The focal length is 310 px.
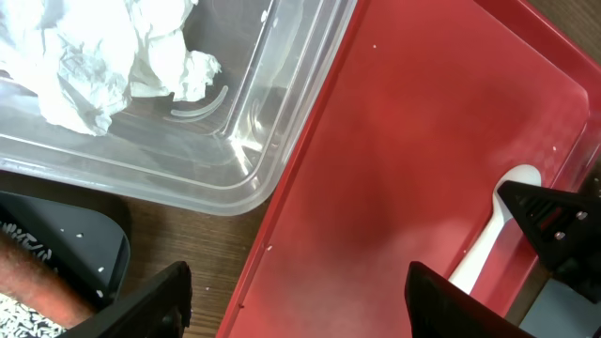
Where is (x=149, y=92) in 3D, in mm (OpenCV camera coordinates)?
(-82, -42, 165)

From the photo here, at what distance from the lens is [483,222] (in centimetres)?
30.2

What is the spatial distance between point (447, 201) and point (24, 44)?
0.305 metres

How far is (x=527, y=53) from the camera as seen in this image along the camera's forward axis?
0.863ft

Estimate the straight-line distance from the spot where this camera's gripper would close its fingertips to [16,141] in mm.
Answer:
102

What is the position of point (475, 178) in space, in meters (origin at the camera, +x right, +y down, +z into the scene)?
(0.163, 0.008, 0.283)

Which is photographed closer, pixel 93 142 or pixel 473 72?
pixel 93 142

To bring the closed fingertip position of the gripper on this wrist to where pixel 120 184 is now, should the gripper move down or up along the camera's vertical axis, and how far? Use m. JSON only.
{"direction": "up", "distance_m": 0.029}

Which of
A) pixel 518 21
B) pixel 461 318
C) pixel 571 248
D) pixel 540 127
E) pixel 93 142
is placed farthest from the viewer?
pixel 540 127

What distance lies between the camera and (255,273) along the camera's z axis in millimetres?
242

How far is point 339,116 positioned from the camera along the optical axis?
8.94 inches

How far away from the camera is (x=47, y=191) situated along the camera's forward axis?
0.553 feet

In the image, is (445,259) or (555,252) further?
(445,259)

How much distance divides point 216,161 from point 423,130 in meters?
0.168

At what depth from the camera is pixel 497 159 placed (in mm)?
285

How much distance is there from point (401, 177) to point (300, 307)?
14.2 cm

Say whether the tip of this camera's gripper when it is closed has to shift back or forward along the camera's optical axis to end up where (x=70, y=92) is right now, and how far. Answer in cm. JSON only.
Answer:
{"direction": "forward", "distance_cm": 2.7}

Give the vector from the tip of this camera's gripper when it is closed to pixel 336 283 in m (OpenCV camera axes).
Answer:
(0.032, 0.066, 0.173)

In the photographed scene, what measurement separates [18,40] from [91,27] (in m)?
0.036

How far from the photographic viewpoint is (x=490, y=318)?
0.199ft

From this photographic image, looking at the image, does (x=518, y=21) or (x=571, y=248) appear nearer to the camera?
(x=571, y=248)

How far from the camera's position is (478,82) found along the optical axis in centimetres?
25.5

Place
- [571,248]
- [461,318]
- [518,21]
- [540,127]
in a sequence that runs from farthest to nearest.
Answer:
[540,127], [518,21], [571,248], [461,318]

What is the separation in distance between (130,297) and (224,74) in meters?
0.152

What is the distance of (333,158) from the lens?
23.5 cm

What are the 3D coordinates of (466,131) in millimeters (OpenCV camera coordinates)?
(145, -33, 265)
